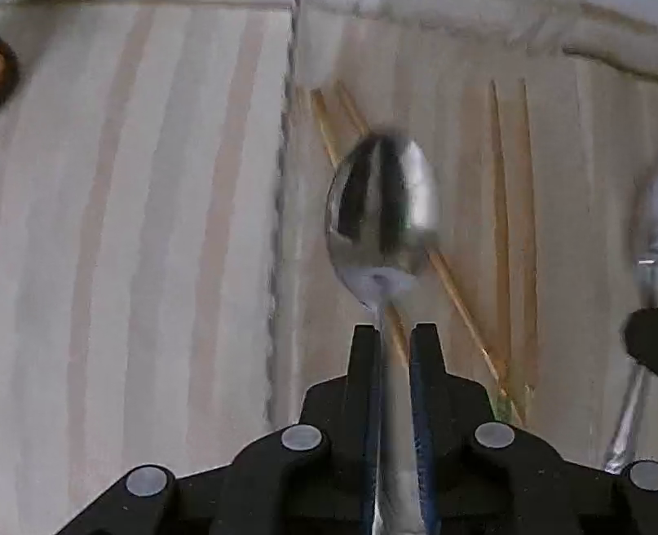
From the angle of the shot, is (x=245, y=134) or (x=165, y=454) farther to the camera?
(x=245, y=134)

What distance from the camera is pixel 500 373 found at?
283mm

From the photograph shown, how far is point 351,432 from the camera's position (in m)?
0.084

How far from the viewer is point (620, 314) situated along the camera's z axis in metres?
0.291

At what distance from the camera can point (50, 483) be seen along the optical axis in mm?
260

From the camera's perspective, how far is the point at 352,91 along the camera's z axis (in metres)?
0.295

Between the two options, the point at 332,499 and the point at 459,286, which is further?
the point at 459,286

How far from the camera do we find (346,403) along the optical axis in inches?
3.65

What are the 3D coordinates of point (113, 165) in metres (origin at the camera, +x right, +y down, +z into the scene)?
(-0.134, -0.059, 0.284)

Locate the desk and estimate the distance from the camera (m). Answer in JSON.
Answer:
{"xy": [76, 225], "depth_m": 0.279}

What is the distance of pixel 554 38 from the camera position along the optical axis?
0.968 feet

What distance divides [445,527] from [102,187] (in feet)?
0.916

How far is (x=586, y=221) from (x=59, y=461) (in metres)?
0.370

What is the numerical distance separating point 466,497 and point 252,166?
0.247 m

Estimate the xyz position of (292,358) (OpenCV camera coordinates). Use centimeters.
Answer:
(-2.1, 5.1, 27.9)

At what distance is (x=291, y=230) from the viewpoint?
0.286 meters

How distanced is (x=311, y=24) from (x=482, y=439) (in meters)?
0.291
